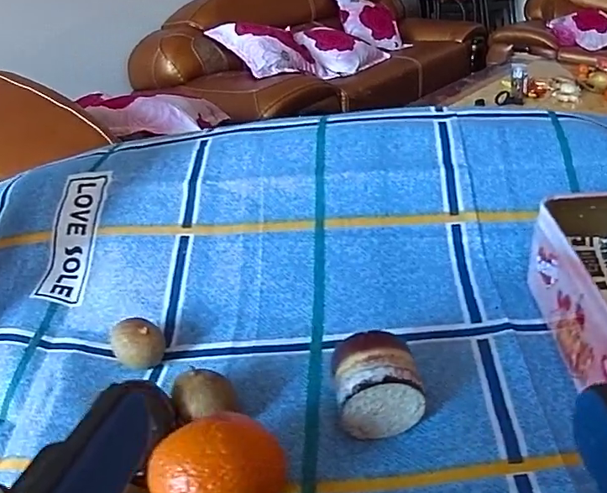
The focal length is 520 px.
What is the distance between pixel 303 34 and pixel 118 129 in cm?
141.4

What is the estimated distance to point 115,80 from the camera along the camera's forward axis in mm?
2292

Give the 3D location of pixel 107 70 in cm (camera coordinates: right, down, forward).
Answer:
(-95.6, -83.1, 224.7)

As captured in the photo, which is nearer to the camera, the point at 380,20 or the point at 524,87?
the point at 524,87

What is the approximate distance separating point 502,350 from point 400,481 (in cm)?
8.4

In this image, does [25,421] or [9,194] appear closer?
[25,421]

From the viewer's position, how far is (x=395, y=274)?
0.892ft

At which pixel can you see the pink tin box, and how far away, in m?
(567, 306), 0.201 m

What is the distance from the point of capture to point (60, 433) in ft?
0.659

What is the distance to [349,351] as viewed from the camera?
19.6 cm

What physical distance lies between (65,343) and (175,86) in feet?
6.929

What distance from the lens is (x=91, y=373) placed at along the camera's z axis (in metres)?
0.236

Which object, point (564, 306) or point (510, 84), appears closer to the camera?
point (564, 306)

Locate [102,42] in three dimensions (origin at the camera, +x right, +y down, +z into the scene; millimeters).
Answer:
(-977, -954, 2176)

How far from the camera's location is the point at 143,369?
238mm

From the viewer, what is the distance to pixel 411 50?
2752 millimetres

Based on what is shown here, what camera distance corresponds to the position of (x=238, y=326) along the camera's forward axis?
0.260m

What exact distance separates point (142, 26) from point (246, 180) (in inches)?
94.06
